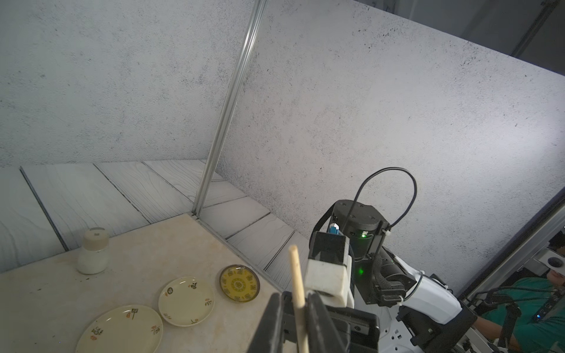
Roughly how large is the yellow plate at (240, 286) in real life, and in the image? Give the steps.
Actual size ≈ 14.8 cm
Edges: (221, 274), (258, 292)
Size in pixels = √((258 - 221)² + (292 - 274)²) = 41 px
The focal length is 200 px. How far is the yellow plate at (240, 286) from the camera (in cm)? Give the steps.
Depth = focal length · actual size / size in pixels = 200 · 14.8 / 41 = 72.2 cm
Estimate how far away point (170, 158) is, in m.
0.721
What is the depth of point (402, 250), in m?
0.650
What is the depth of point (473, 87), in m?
0.520
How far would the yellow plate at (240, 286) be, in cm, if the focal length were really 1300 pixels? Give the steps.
Depth = focal length · actual size / size in pixels = 1300 · 14.8 / 41 = 469.3 cm
